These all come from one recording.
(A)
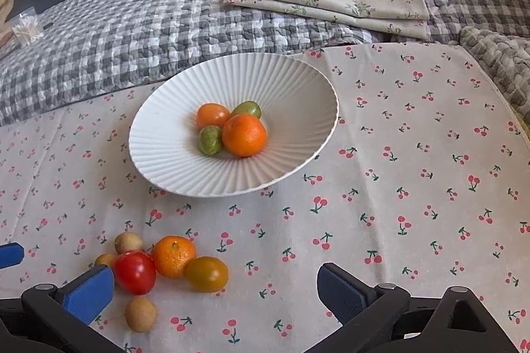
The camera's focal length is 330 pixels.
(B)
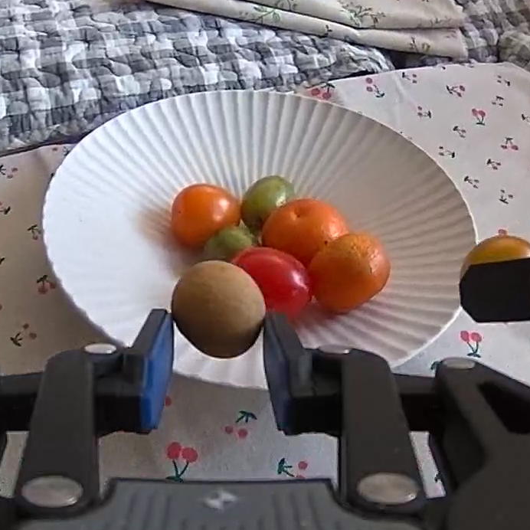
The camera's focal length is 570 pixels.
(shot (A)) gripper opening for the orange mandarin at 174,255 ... 31 mm
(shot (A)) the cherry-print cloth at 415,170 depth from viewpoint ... 274 mm
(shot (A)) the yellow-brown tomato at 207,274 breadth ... 36 mm
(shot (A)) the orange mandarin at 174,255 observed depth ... 260 mm
